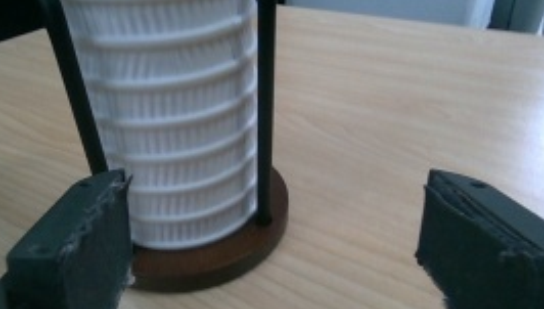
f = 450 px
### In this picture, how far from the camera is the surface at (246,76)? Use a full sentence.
Relative to the camera, the surface at (246,76) sits at a depth of 17.2 cm.

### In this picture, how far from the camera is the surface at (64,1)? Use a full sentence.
Relative to the camera, the surface at (64,1) sits at a depth of 14.1 cm.

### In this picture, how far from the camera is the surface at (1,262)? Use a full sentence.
Relative to the camera, the surface at (1,262) sits at a depth of 19.9 cm.

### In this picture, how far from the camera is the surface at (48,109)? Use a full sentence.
Relative to the camera, the surface at (48,109) sits at a depth of 33.8 cm.

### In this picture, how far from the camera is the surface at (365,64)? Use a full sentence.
Relative to the camera, the surface at (365,64) sits at a depth of 40.2 cm.

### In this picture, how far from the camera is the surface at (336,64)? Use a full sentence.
Relative to the camera, the surface at (336,64) sits at a depth of 40.3 cm.

